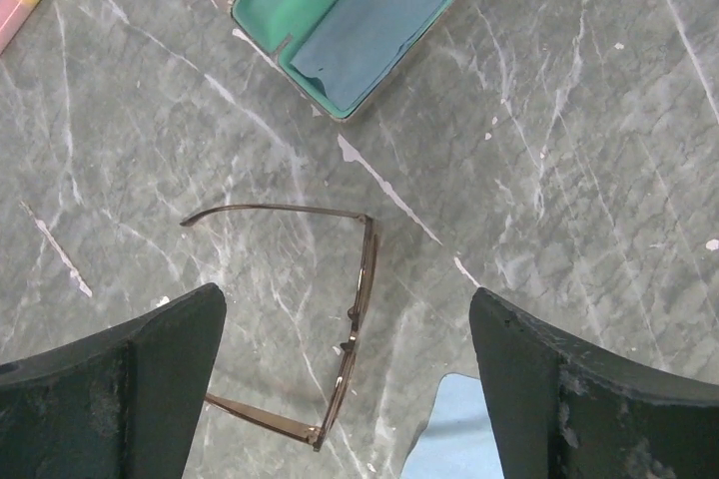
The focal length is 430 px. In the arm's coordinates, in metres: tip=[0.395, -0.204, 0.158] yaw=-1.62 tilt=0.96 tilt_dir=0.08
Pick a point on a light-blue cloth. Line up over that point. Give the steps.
Light-blue cloth: at (455, 453)
Spot straight below the gripper: (391, 281)
Error right in the image ≈ 0.043 m
Error up in the image ≈ -0.112 m
Image right, in the arm's axes = (cos(yaw), sin(yaw)) = (cos(-1.62), sin(-1.62)) = (-0.049, -0.999)
Image up, in the arm's axes = (-sin(yaw), cos(yaw)) = (0.999, -0.049)
Move = error right × image right + error up × image up = 0.043 × (-0.049, -0.999) + (-0.112) × (0.999, -0.049) = (-0.114, -0.037) m
Goal = tip + move = (0.395, -0.204) + (-0.114, -0.037) = (0.281, -0.241) m
Length of the move = √((-0.114)² + (-0.037)²) = 0.120 m
Already lined up (within 0.02 m)? 0.120 ≥ 0.02, so no
